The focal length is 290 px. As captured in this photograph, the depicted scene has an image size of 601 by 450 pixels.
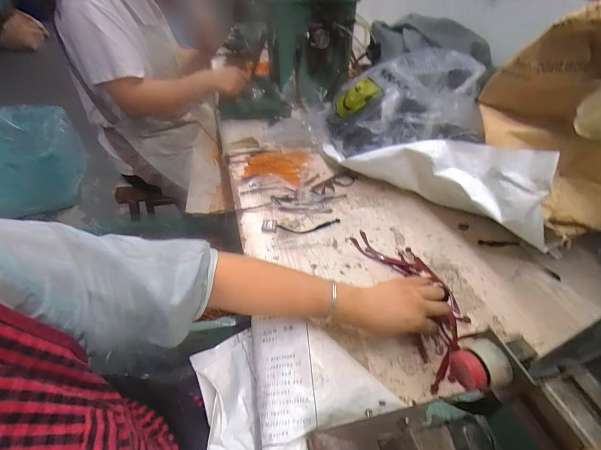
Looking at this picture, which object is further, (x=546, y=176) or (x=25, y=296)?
(x=546, y=176)

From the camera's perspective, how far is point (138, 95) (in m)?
0.86

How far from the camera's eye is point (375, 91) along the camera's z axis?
2.228 ft

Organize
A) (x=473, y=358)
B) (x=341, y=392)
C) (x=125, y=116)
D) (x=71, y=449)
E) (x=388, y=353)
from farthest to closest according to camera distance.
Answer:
(x=125, y=116) → (x=388, y=353) → (x=341, y=392) → (x=71, y=449) → (x=473, y=358)

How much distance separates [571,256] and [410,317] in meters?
0.42

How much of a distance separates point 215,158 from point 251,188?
18.43 inches

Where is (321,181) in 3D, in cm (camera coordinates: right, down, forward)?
(5.1, -10.1, 69.2)

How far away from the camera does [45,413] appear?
0.603 ft

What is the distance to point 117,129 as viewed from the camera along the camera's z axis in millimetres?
914

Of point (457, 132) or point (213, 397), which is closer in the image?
point (213, 397)

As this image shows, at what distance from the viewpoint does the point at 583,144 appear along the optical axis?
464mm

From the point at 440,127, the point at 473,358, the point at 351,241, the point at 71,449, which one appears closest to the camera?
the point at 473,358

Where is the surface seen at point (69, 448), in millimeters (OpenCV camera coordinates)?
(-151, 147, 188)

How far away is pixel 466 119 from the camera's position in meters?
0.66

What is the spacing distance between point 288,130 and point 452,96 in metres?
0.40

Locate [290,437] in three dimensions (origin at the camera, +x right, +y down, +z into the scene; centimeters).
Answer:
(-1.2, 24.9, 33.9)

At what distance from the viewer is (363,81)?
2.336 ft

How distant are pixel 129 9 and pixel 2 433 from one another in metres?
0.98

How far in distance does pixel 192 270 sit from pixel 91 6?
78.0 centimetres

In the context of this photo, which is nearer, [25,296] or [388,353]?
[25,296]

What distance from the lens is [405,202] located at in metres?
0.66

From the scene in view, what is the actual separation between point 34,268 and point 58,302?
2.9cm

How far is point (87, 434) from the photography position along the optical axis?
0.663 feet
